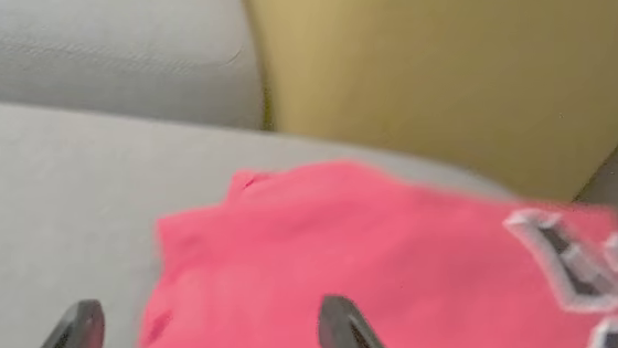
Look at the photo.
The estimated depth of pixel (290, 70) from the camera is 57.2cm.
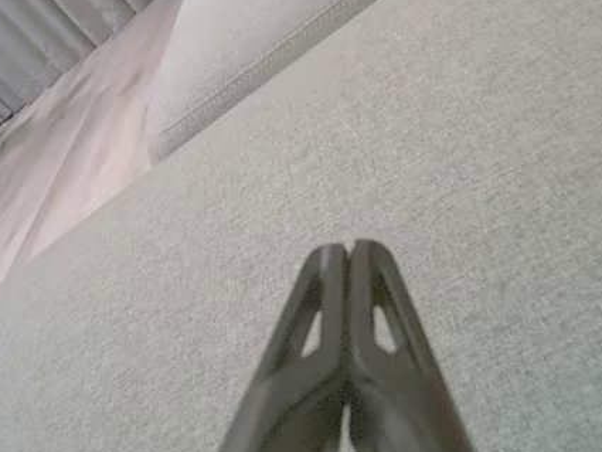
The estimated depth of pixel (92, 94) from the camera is 298.1cm.
